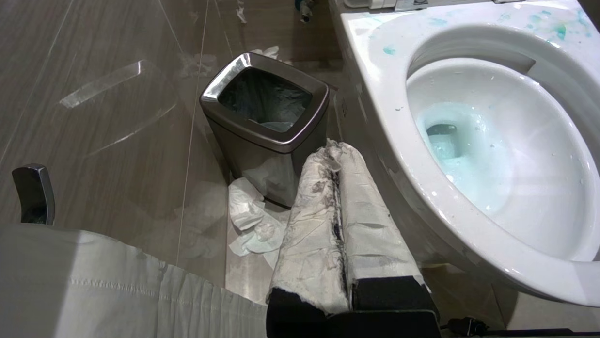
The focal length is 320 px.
(1) Estimate the distance that separates the spot at (70, 49) and the spot at (189, 169). (in cm) Roughly is fine. Don't use digits.
Solution: thirty centimetres
(2) Checking: how far is the spot at (425, 218) from my camera right now, in cm? Roughly is fine. Don't use digits.
Solution: thirty-eight centimetres
(3) Compute the depth of the spot at (70, 49) in camera coordinates. (in cm) Roughly is fine. Don't use digits.
Solution: twenty-six centimetres
(4) The spot at (28, 82) to the spot at (425, 218), how far, in cm? Roughly is fine. Don't use digits.
Solution: thirty-nine centimetres
(5) From the camera, how far is the spot at (206, 199), in cm? Roughly is fine. Don't use digits.
Solution: sixty-three centimetres
(6) Out of the spot at (28, 82) and the spot at (539, 232), which is closer in?
Solution: the spot at (28, 82)
(7) please estimate depth for the spot at (561, 47)
(in cm) Roughly is fine. Don't use digits.
Solution: forty-eight centimetres
(8) Along the viewing direction, how far away is the spot at (189, 169), in cm? Roughly is fine. Don't use digits.
Solution: fifty-four centimetres
